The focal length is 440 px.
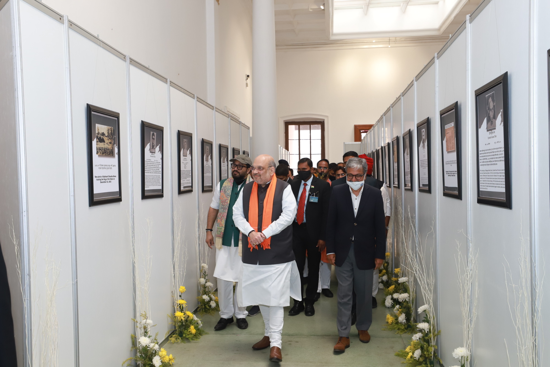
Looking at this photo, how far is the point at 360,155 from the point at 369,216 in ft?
6.72

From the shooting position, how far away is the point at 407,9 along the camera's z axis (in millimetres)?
14656

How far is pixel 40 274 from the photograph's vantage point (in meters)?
2.21

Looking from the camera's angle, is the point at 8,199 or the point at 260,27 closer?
the point at 8,199

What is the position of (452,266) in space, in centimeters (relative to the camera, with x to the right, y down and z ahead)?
(118, 55, 289)

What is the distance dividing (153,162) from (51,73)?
56.1 inches

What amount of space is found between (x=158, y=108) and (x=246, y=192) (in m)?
1.10

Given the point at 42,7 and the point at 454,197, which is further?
the point at 454,197

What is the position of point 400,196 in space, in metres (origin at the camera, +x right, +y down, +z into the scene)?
(1.46, 0.15, 5.07)

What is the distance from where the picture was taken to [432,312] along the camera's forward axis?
3.25 metres

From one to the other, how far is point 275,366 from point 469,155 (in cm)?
217

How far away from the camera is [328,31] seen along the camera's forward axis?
14539 mm

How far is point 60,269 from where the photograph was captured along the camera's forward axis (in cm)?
237

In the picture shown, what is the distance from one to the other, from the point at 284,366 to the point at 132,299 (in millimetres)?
1291

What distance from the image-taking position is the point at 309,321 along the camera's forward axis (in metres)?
4.55

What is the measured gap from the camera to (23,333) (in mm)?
2107

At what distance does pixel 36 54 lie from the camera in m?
2.21

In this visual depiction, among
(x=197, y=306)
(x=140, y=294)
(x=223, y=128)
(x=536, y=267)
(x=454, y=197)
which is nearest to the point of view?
(x=536, y=267)

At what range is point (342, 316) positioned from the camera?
375 centimetres

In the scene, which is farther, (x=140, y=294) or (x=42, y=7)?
(x=140, y=294)

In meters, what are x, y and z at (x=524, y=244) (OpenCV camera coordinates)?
(1.06, 0.26, 1.85)

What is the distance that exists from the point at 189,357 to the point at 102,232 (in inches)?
55.4

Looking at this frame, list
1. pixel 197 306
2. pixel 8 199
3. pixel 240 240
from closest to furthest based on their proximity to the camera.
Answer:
pixel 8 199 → pixel 240 240 → pixel 197 306
